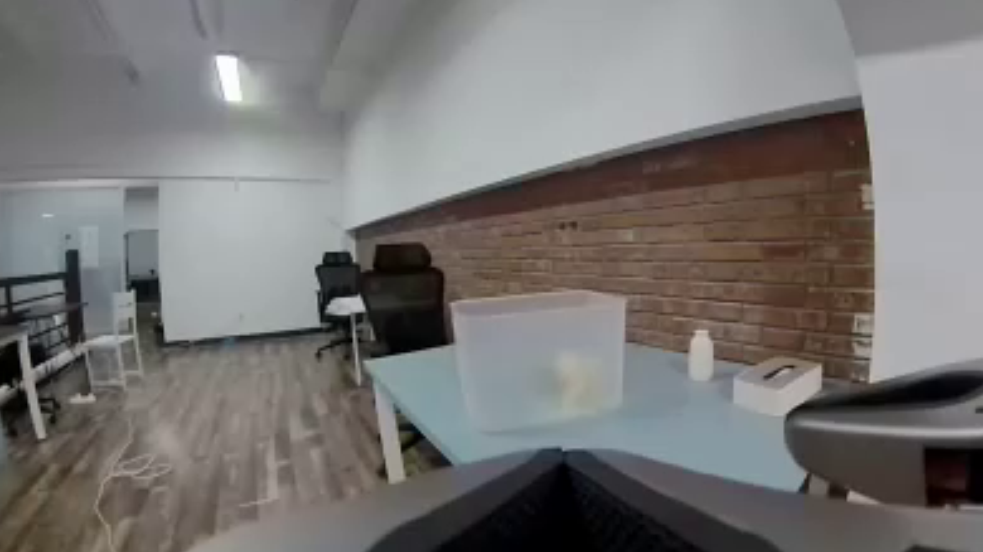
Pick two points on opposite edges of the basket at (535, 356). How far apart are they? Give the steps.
Physical size: about 33.7 cm
Edge pixels: (458, 368), (624, 353)
Size in the image = sqrt((624 - 458)^2 + (368 - 353)^2) = 167 px
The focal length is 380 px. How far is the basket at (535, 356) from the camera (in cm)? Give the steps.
Depth = focal length * physical size / size in the image = 380 * 33.7 / 167 = 76.7 cm
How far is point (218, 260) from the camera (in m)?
3.568
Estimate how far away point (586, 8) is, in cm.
121.6
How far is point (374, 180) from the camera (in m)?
3.321
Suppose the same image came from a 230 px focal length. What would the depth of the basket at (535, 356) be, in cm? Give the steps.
Depth = focal length * physical size / size in the image = 230 * 33.7 / 167 = 46.4 cm
